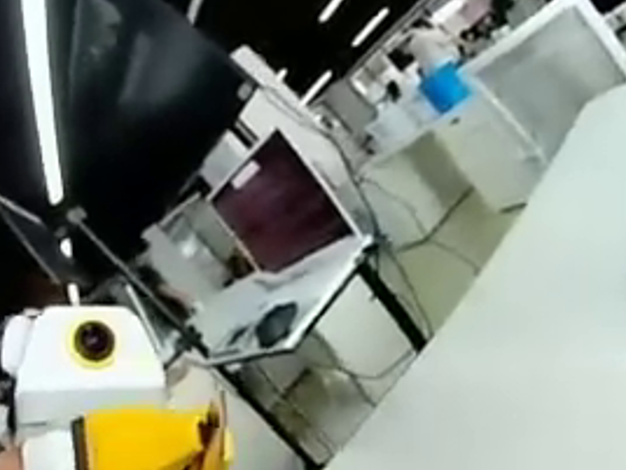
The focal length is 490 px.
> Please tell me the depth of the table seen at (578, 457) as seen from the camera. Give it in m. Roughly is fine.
0.31
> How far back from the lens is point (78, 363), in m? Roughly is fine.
0.21
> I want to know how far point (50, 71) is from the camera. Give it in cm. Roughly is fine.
283
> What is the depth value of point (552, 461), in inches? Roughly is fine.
13
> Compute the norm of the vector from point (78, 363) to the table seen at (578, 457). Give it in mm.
352
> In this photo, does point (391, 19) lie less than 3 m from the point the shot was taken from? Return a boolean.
False
